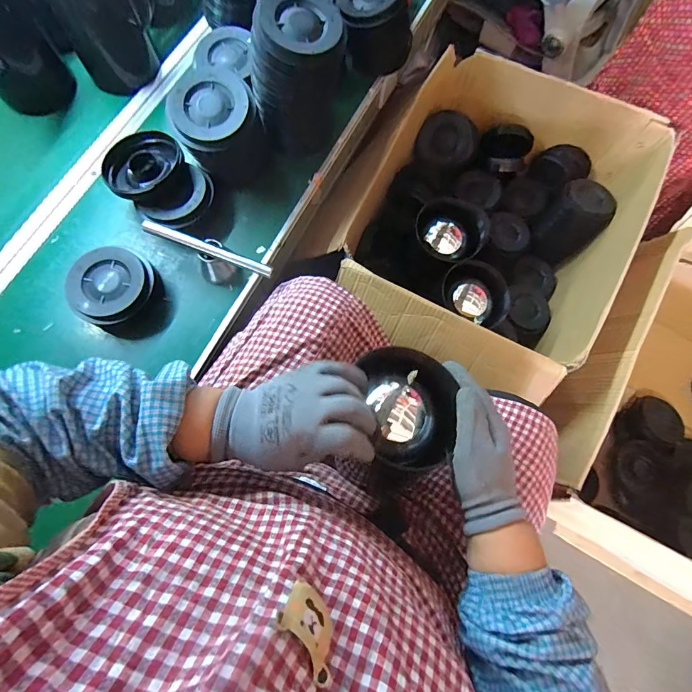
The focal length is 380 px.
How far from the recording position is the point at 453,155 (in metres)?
0.843

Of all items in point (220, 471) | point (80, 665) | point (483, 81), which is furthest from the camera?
point (483, 81)

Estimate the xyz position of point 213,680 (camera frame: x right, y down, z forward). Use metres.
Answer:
(-0.058, 0.146, 0.165)

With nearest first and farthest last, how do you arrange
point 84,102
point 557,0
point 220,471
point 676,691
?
point 220,471, point 84,102, point 557,0, point 676,691

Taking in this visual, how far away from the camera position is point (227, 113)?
0.538 metres

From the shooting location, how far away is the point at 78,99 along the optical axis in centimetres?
71.0

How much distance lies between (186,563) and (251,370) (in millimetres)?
269

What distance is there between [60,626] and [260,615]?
0.093 metres

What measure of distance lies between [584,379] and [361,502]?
0.544 m

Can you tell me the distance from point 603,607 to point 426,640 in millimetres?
1561

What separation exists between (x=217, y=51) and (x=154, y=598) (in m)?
0.773

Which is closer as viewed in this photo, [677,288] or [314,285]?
[314,285]

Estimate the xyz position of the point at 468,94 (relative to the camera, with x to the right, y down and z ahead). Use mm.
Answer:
(284, -582, 874)

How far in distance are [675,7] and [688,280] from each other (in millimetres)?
550

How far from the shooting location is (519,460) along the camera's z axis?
45.5 centimetres

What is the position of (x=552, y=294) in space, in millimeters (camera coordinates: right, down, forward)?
(523, -131, 958)

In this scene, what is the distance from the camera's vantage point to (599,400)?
26.18 inches

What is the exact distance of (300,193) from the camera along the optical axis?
0.655 metres

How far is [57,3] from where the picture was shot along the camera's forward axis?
1.971 feet

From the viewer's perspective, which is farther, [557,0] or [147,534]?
[557,0]

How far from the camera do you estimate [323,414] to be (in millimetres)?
308

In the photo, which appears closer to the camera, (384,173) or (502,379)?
(502,379)

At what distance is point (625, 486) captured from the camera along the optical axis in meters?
0.876
